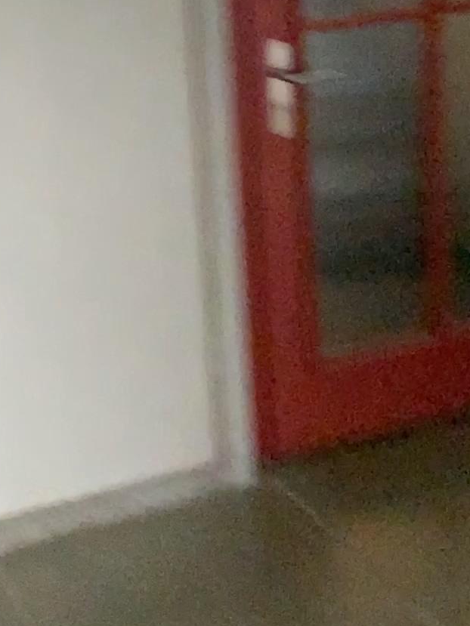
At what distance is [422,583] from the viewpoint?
262cm

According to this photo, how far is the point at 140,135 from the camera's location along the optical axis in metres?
2.71

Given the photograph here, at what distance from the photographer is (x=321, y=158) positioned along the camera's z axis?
10.1 ft

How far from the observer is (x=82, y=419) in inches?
113

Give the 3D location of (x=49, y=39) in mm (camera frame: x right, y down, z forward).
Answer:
(-404, -594, 2553)

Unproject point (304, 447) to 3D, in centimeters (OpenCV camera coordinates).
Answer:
(18, 34, 320)

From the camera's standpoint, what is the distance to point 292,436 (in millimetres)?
3193

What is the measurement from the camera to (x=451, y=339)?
3.35 metres

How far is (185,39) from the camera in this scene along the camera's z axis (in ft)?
8.80

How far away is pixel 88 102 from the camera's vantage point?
264cm

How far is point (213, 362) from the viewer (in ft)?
9.76
